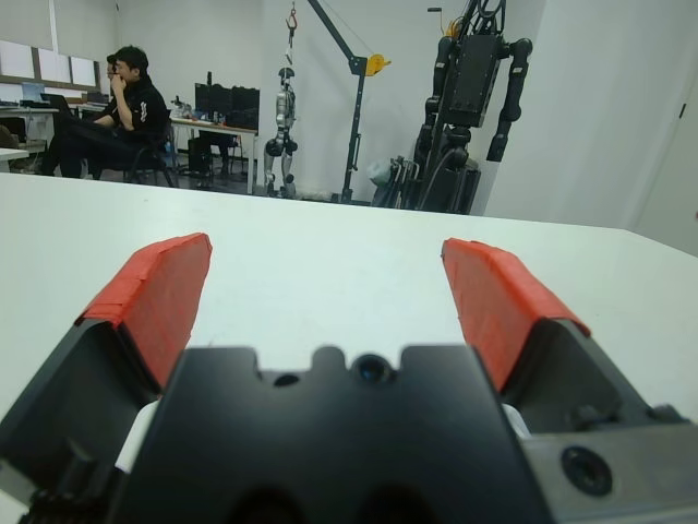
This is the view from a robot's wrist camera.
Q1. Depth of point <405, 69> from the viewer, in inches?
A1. 98.6

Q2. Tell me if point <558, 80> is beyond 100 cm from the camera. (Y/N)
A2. Y.

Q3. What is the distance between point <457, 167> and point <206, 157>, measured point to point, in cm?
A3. 252.4

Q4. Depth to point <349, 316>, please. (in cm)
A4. 30.0

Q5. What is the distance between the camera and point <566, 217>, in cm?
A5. 254.2

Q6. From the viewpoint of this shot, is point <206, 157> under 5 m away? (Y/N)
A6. Y.

